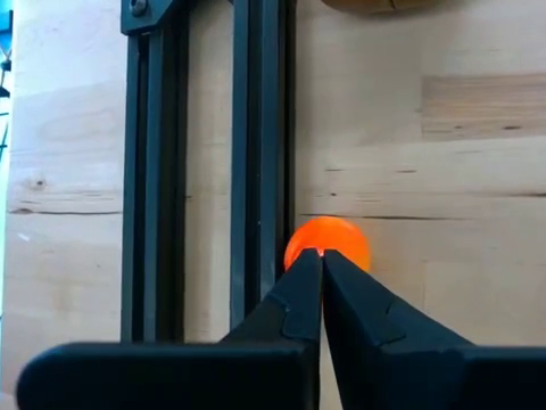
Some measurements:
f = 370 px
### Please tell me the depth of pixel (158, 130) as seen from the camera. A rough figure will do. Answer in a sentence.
I'd say 166 mm.

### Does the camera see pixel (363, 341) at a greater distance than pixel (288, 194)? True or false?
False

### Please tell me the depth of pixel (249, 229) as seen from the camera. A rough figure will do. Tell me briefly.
About 146 mm.

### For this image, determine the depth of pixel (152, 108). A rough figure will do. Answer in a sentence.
Pixel (152, 108) sits about 167 mm away.

